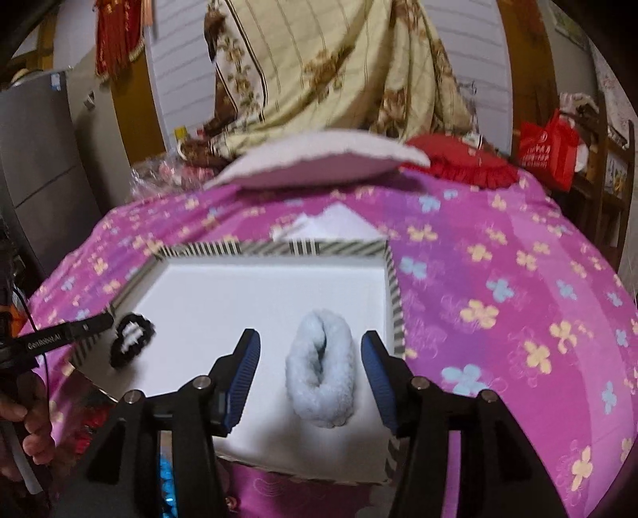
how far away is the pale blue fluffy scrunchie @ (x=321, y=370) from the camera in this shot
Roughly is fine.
approximately 144 millimeters
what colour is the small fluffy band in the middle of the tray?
It's a pale greyish blue.
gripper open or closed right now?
The gripper is open, with its two jaws apart.
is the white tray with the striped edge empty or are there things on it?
It's not empty, there are two hair ties on it.
